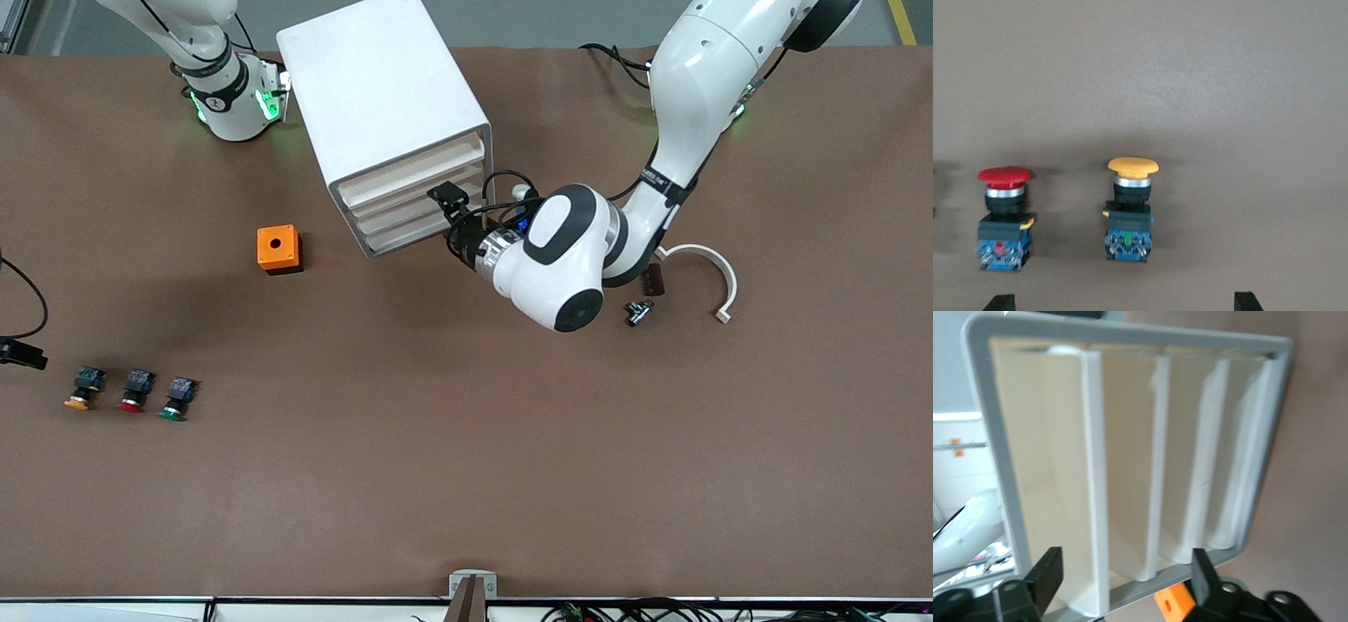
- Is the yellow button at [1132, 206] less than 30 cm from the gripper's fingertips? (yes/no)
= yes
